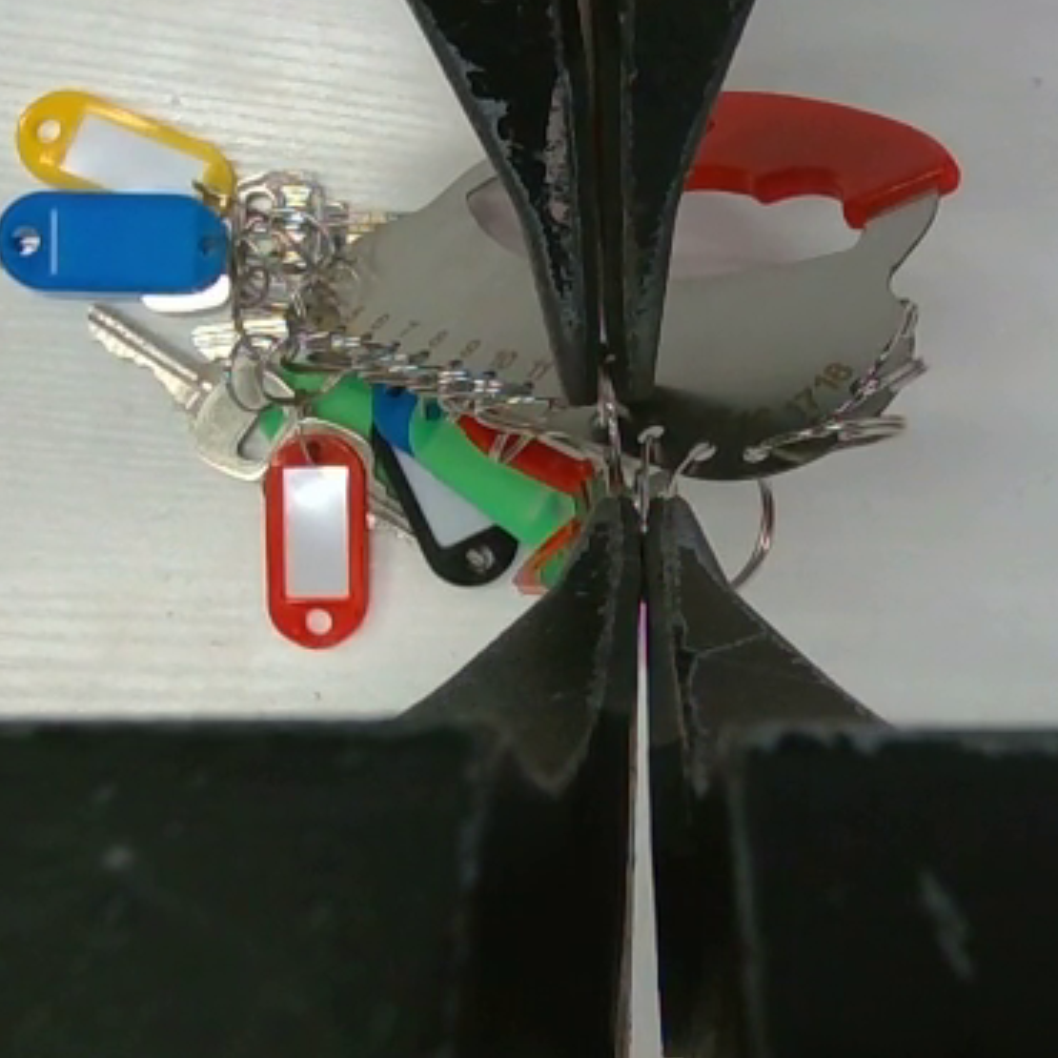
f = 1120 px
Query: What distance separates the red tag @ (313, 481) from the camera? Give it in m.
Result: 0.248 metres
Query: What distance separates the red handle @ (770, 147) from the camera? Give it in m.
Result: 0.189 metres
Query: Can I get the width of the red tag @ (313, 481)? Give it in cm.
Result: 2.2 centimetres
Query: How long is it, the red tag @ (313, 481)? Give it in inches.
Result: 1.9 inches
